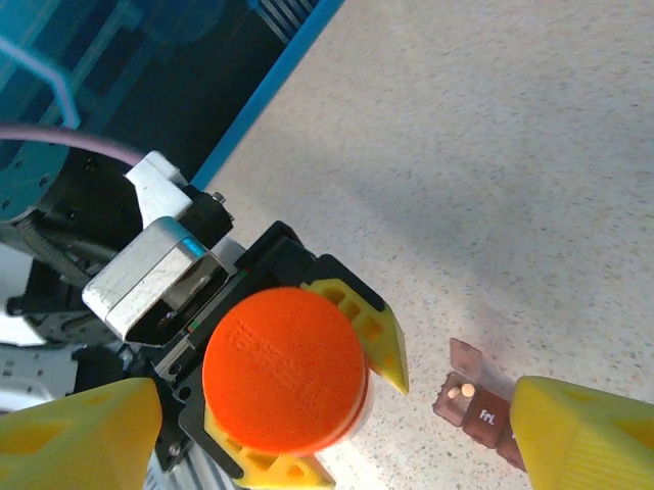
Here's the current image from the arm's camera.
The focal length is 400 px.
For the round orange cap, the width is 0.050 m.
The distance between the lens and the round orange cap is 0.119 m.
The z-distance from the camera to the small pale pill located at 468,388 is 0.329 m.
